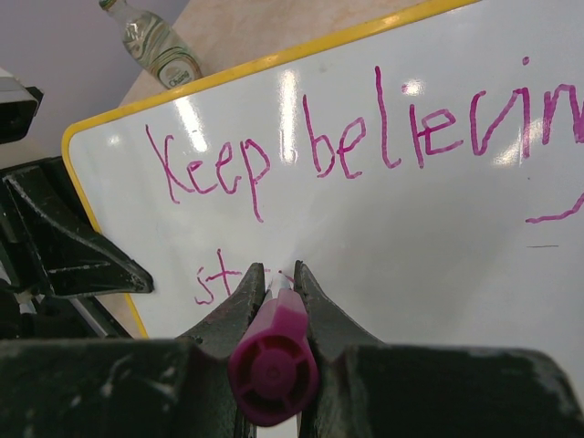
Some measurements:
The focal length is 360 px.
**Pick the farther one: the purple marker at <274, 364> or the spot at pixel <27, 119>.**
The spot at pixel <27, 119>.

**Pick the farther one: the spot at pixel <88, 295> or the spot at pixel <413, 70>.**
The spot at pixel <88, 295>.

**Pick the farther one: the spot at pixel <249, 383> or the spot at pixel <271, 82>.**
The spot at pixel <271, 82>.

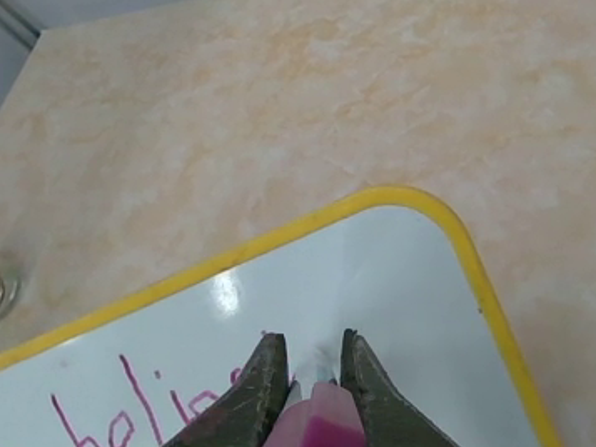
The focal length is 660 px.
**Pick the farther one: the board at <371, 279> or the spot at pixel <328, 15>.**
The spot at pixel <328, 15>.

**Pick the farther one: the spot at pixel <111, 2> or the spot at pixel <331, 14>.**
The spot at pixel <111, 2>.

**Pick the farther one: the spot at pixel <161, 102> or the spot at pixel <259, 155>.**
The spot at pixel <161, 102>.

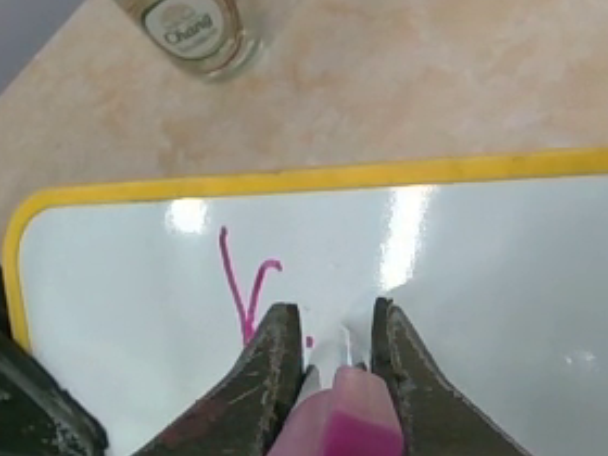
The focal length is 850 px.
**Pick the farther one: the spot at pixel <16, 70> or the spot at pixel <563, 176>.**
The spot at pixel <16, 70>.

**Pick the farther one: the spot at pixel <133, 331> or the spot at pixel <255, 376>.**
The spot at pixel <133, 331>.

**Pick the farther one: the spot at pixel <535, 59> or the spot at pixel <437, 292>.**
The spot at pixel <535, 59>.

